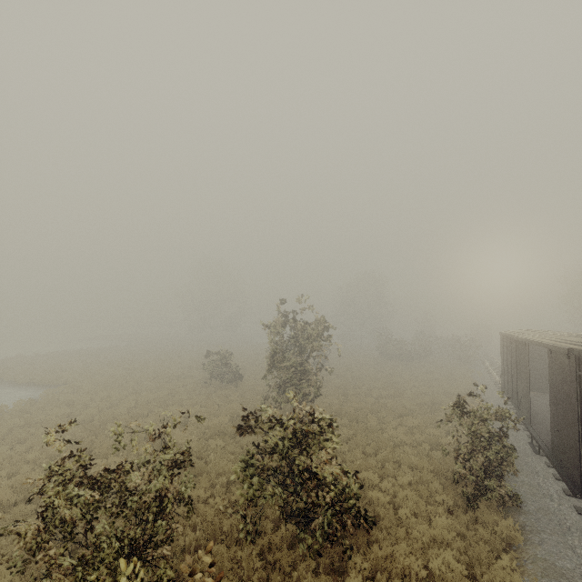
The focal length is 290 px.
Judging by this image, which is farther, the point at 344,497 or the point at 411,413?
the point at 411,413

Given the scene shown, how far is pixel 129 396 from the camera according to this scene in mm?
18266

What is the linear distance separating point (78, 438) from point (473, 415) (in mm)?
15835

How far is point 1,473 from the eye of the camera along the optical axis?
9.78 metres

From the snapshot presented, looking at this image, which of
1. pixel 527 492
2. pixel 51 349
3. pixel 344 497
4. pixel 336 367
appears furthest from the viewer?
pixel 51 349

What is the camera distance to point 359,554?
281 inches

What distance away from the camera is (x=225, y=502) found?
8.07 metres

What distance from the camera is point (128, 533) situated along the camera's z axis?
534 cm

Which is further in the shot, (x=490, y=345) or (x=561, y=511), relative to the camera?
(x=490, y=345)

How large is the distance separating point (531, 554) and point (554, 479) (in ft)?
14.7

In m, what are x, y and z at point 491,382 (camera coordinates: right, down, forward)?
(18.09, 8.24, 26.25)

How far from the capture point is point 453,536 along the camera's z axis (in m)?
7.55

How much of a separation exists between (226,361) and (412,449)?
14.8 m

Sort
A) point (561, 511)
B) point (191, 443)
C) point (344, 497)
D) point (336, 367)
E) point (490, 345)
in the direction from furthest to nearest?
point (490, 345), point (336, 367), point (191, 443), point (561, 511), point (344, 497)

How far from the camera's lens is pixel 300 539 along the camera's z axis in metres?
7.92

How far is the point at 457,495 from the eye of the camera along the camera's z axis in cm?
993

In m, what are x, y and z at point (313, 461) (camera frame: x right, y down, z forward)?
(0.51, 3.92, 6.68)

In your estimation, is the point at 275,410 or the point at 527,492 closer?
the point at 275,410
